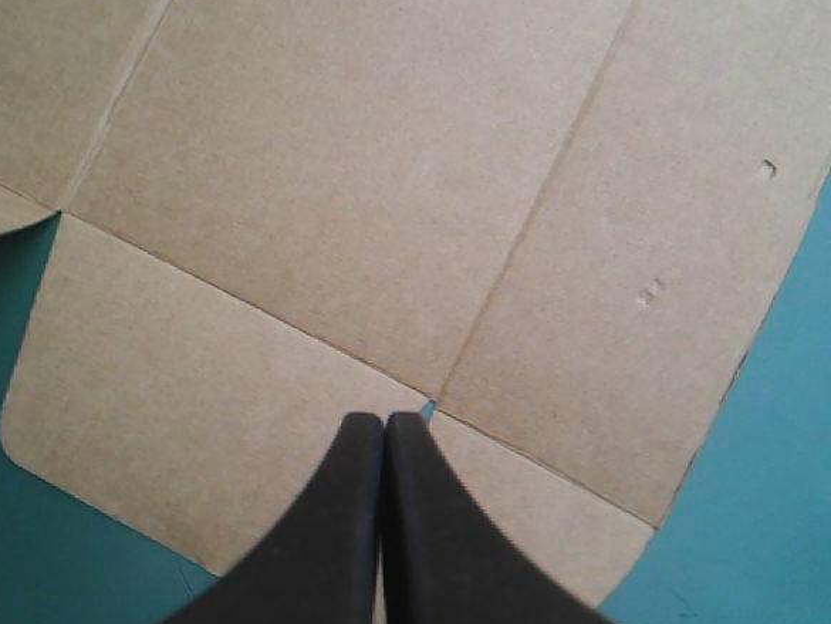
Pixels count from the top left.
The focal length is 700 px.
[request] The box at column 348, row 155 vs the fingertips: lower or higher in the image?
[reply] Higher.
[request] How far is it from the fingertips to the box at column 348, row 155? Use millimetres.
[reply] 143 mm.
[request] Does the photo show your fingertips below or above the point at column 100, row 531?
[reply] Above.
